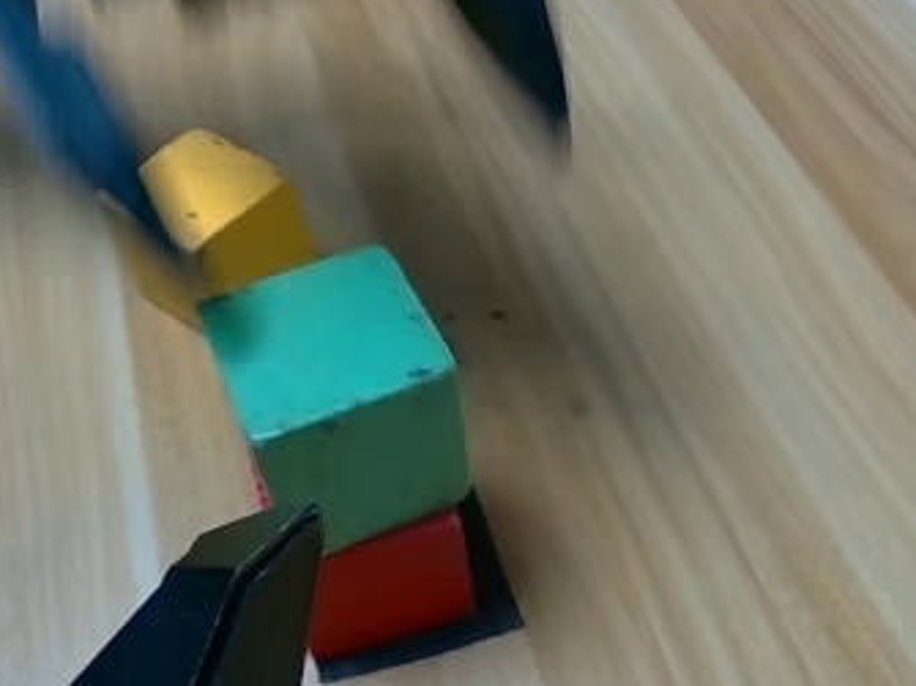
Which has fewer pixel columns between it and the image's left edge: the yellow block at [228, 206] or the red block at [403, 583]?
The yellow block.
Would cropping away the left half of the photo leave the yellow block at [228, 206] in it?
No.
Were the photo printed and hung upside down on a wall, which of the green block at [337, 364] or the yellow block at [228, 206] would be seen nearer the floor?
The yellow block.
